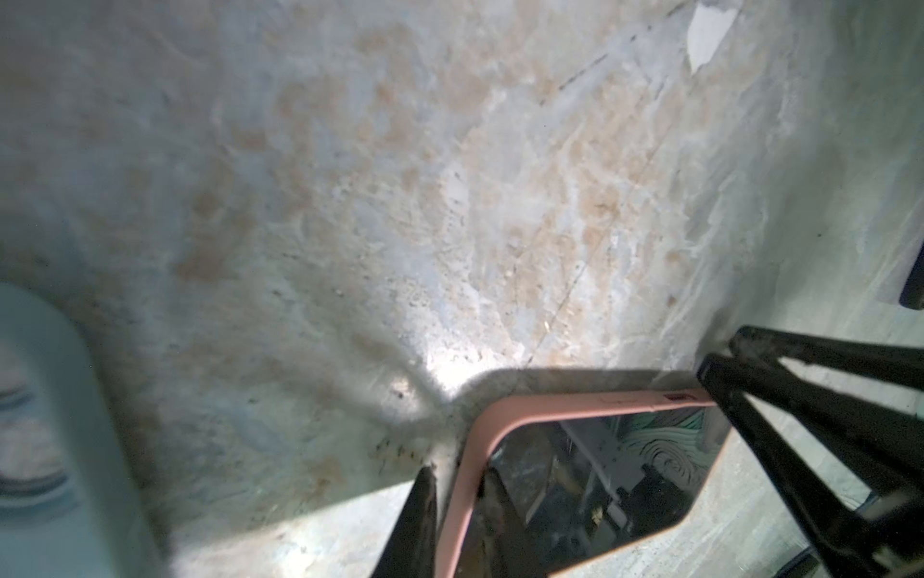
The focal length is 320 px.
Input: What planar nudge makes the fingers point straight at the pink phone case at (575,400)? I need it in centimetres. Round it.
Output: right: 4 and up: 1
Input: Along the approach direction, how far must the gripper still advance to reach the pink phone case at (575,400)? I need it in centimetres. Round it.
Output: 2
